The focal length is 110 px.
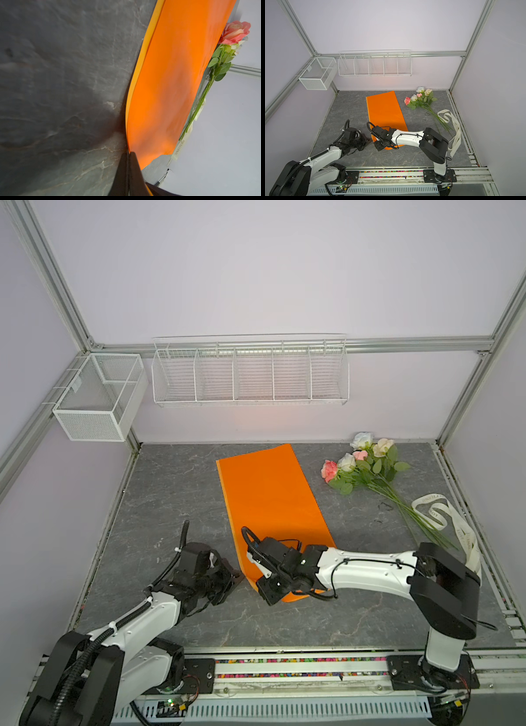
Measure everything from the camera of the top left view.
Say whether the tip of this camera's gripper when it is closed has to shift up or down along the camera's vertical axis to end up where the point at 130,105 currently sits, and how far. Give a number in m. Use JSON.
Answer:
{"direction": "up", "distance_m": 0.043}

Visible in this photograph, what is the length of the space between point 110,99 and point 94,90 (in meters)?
0.018

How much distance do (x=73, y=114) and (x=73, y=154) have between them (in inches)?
1.25

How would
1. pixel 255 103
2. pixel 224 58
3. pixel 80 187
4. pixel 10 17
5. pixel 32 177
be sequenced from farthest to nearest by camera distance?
pixel 255 103 → pixel 224 58 → pixel 80 187 → pixel 32 177 → pixel 10 17

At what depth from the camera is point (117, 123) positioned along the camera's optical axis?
107mm

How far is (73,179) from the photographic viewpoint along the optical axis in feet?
0.291

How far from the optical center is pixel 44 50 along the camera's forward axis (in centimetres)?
4.6

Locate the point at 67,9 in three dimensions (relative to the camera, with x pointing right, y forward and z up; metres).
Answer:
(-0.028, 0.047, 0.037)

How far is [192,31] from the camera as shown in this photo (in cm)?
14.3

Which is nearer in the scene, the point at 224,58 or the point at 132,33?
the point at 132,33

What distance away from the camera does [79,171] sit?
91 mm

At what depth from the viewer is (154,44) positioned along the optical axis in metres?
0.100

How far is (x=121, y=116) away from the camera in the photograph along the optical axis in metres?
0.108

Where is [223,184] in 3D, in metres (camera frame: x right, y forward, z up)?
(0.489, 0.605, -0.422)

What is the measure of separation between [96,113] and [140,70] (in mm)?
53

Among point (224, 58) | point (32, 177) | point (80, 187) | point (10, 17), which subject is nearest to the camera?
point (10, 17)

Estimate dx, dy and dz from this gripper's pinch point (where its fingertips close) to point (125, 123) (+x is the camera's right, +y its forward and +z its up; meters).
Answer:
(-0.001, 0.024, 0.023)

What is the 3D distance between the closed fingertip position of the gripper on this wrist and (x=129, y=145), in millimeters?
43

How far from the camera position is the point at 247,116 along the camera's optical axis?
0.627 m

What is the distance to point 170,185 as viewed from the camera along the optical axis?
0.709 metres

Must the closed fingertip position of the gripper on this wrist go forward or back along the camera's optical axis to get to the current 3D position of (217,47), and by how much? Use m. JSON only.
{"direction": "forward", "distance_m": 0.268}

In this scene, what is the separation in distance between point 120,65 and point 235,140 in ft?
2.710

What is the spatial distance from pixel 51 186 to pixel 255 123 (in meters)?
0.889

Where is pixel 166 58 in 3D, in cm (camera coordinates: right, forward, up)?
(3.9, 11.9, 4.0)

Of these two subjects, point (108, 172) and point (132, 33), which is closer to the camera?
point (132, 33)

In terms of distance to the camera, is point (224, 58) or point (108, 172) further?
point (224, 58)

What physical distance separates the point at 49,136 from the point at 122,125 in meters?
0.067
